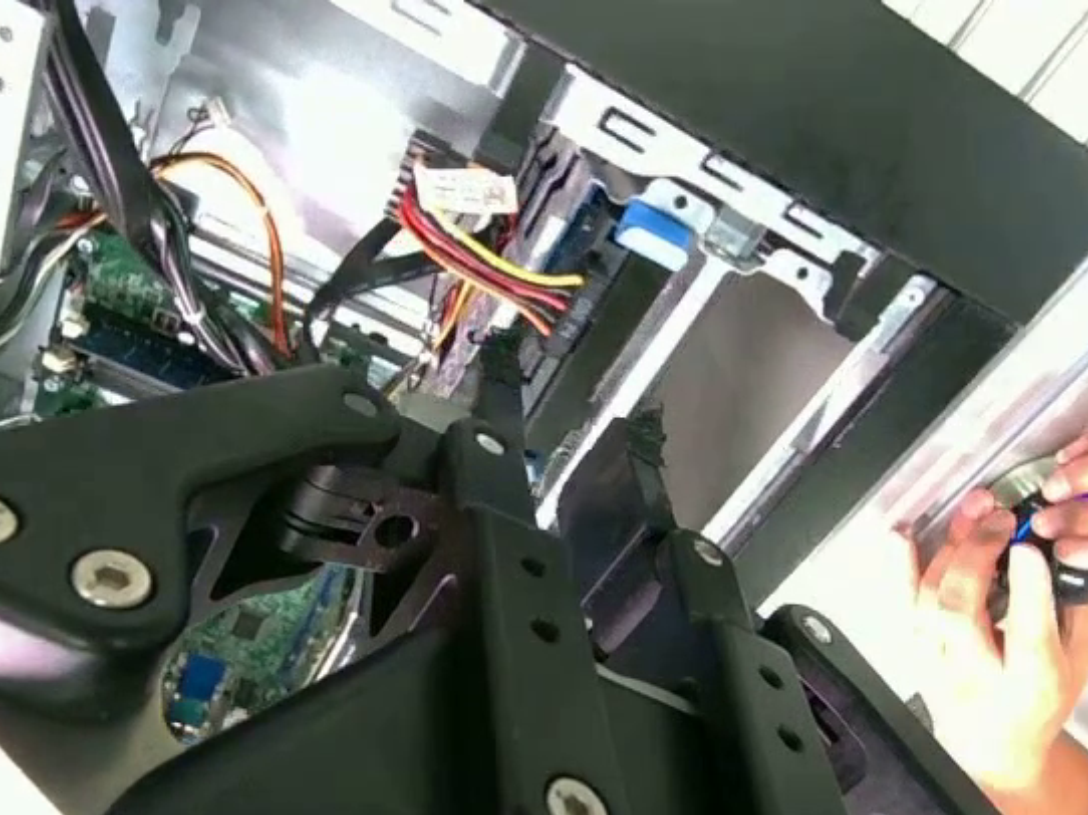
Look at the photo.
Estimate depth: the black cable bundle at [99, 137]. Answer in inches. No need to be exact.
around 8 inches
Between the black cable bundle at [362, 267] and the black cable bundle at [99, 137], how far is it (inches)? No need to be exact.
around 4 inches
